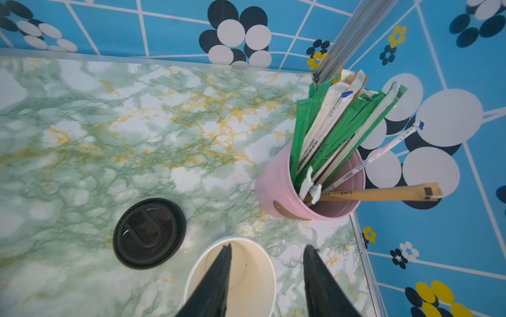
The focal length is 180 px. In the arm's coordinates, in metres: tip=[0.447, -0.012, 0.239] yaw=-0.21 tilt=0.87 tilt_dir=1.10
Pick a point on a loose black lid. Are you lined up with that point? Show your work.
Loose black lid: pixel (149, 233)
Going straight down, the gripper lands at: (237, 240)
Gap right in the picture: about -0.107 m
Gap up in the picture: about 0.004 m
Picture right, in the arm's axes = (cos(yaw), sin(yaw)) = (cos(-0.21), sin(-0.21)) = (0.978, -0.208)
Picture up, in the arm's axes = (-sin(yaw), cos(yaw)) = (0.208, 0.978)
Move = gap right * picture right + gap up * picture up = -0.107 * (0.978, -0.208) + 0.004 * (0.208, 0.978) = (-0.104, 0.026) m
Goal = tip + move = (0.447, -0.012) + (-0.104, 0.026) = (0.343, 0.014) m
Length of the move = sqrt((-0.104)^2 + 0.026^2) = 0.107 m
Lined up (within 0.02 m)? 0.107 >= 0.02, so no
